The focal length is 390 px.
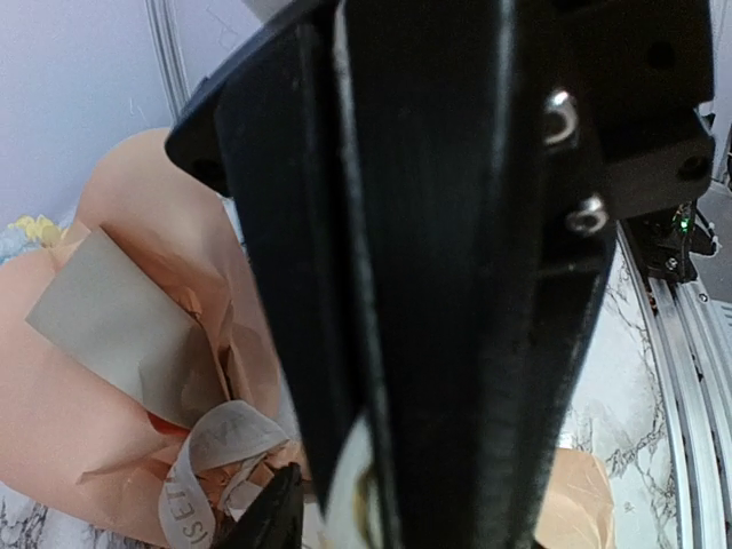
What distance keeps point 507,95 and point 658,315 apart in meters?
0.335

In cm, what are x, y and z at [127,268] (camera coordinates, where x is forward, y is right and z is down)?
(14.6, -10.8, -0.6)

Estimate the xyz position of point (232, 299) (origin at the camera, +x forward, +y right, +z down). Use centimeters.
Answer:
(16.1, -6.1, 0.7)

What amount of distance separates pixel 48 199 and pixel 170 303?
489 millimetres

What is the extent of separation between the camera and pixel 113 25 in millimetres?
447

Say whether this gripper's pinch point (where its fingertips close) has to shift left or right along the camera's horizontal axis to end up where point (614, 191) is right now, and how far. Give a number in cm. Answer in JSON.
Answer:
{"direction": "right", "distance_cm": 4.7}

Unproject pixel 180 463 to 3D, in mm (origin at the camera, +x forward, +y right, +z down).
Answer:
(123, -73, 69)

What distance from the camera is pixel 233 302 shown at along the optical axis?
16.2cm

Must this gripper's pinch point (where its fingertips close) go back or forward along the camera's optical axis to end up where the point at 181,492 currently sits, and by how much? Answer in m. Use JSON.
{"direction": "forward", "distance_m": 0.028}

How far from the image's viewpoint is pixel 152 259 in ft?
0.545

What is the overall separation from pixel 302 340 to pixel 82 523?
0.837ft

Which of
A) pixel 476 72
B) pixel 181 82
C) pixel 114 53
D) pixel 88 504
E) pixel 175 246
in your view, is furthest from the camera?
pixel 181 82

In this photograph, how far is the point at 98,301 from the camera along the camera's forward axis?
11.5 centimetres

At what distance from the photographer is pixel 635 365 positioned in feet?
0.751

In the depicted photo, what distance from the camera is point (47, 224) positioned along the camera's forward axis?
0.800ft

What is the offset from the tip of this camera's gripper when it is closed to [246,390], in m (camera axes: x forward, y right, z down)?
(0.077, -0.060, -0.002)

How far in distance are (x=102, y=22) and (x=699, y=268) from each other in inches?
35.03

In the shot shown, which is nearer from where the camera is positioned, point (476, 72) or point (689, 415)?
point (476, 72)

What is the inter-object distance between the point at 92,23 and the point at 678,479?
0.866 metres

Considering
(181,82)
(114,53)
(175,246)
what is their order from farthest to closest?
(181,82)
(114,53)
(175,246)

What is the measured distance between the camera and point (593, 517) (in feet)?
0.435

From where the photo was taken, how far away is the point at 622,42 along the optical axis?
0.140 ft

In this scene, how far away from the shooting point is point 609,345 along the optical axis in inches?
9.59

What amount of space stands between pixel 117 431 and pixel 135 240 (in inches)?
3.54

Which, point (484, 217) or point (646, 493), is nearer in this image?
point (484, 217)

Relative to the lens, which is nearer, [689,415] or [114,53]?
[689,415]

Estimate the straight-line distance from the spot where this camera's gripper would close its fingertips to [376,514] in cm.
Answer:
7.1
